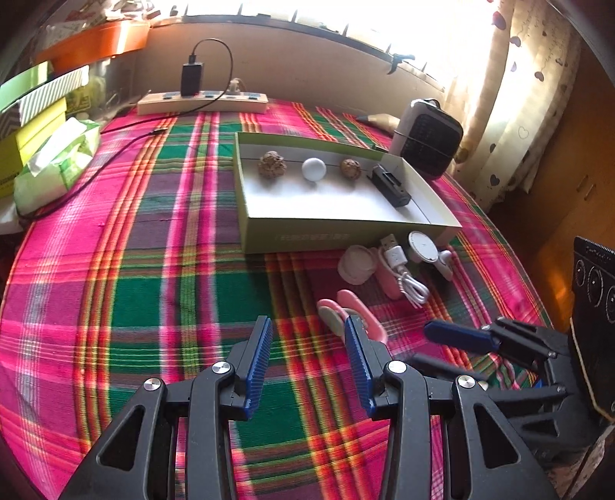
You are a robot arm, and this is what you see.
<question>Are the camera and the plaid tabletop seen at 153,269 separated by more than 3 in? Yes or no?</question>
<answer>Yes</answer>
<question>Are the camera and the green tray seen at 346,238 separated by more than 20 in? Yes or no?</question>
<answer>No</answer>
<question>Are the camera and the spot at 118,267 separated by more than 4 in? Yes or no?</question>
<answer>Yes</answer>
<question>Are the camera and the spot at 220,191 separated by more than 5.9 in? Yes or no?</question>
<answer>Yes</answer>
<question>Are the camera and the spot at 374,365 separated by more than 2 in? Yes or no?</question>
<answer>Yes</answer>
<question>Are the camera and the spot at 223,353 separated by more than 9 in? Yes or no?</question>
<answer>No</answer>
